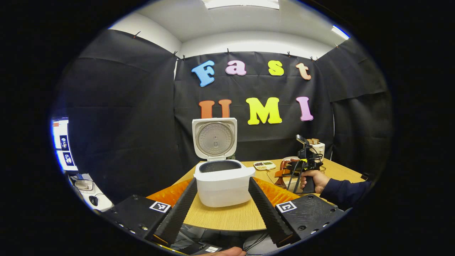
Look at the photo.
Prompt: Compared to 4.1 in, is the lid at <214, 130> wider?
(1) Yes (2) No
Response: 1

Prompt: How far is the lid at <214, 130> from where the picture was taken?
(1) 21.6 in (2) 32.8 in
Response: 1

